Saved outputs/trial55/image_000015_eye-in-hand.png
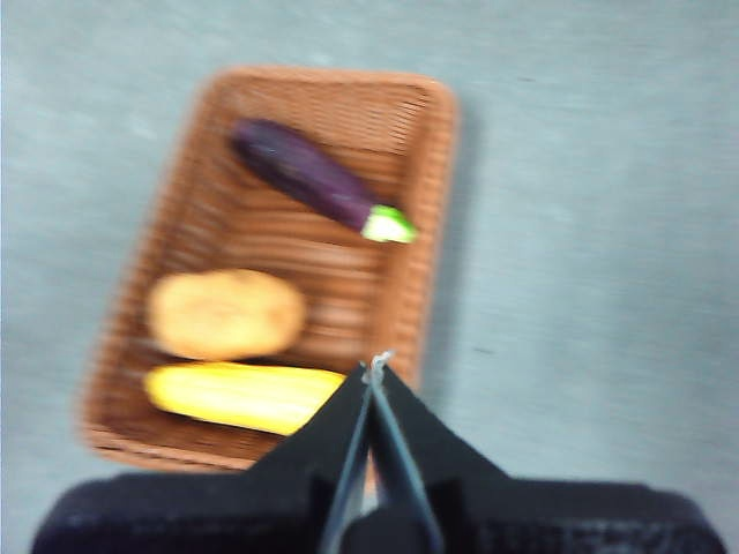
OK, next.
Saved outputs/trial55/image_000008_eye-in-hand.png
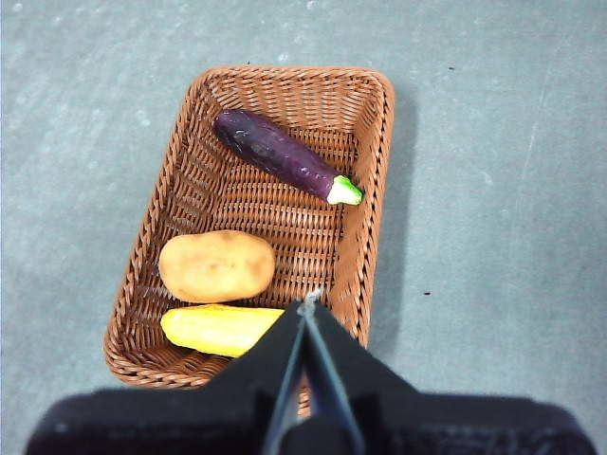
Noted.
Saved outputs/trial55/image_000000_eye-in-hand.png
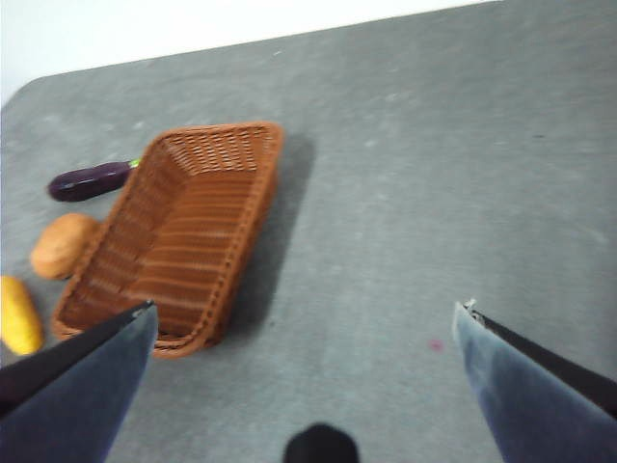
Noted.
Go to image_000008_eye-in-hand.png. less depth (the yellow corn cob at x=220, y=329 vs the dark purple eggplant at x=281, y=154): the yellow corn cob
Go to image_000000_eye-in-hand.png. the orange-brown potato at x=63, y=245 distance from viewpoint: 518 mm
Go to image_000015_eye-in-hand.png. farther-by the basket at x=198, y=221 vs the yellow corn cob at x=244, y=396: 67 mm
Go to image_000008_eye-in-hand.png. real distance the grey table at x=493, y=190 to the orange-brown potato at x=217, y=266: 253 mm
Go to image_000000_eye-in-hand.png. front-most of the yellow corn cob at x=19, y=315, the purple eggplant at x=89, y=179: the yellow corn cob
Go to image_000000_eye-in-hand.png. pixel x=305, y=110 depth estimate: 610 mm
